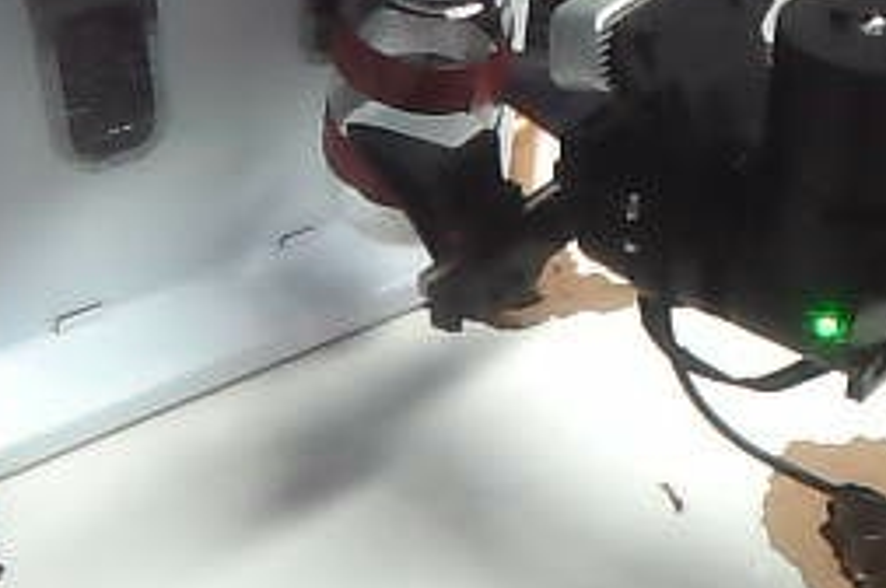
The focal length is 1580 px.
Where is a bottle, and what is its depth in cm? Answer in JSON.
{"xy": [407, 134], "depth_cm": 54.9}
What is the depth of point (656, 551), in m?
0.601
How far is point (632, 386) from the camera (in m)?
0.664
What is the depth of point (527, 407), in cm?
65.0
